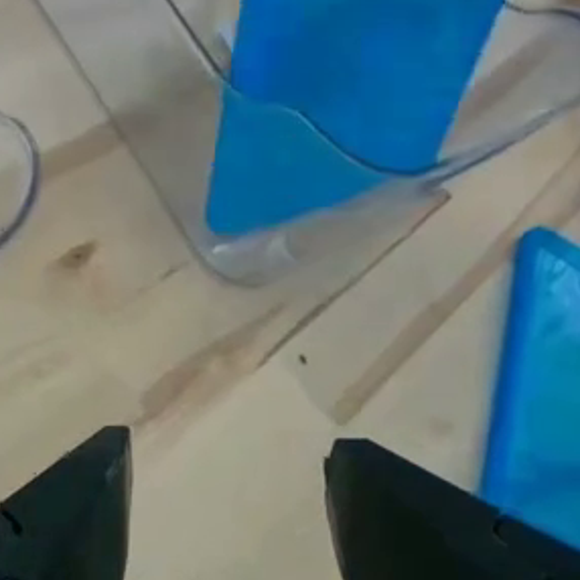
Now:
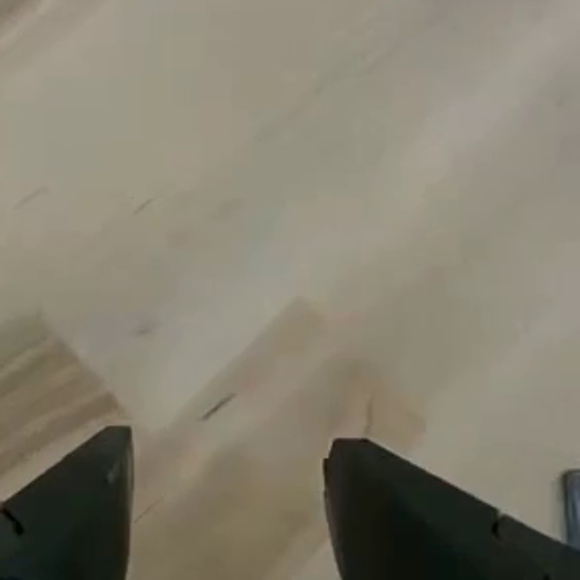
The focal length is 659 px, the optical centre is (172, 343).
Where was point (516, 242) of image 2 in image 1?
out of view
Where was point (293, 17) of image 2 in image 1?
[288, 452]
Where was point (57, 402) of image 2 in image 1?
out of view
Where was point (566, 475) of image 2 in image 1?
out of view
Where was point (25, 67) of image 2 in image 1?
hidden
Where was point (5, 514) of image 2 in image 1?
on the gripper
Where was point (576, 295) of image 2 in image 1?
out of view
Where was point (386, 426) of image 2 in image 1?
out of view
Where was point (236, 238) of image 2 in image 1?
out of view
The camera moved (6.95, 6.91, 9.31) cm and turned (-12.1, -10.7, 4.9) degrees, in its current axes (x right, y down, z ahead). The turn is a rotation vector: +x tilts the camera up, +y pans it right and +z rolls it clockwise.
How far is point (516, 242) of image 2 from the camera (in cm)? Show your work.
Match in image 1: out of view, so can't triangulate
Depth: about 17.1 cm
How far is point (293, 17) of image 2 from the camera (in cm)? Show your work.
Match in image 1: (288, 452)
Lens distortion: small
Without the rotation = (288, 452) rotated by (12.1, 10.7, -4.9) degrees = (422, 297)
Disparity in y = 297 - 17 = 280 px
Pixels from centre = 297 - 343 = -46 px
Depth = (focal length * move down - pixels from centre * move ahead) / disparity = (659 * 6.91 - (-46) * 9.31) / 280 = (4553.69 - (-428.26)) / 280 = 4981.95 / 280 = 17.8 cm
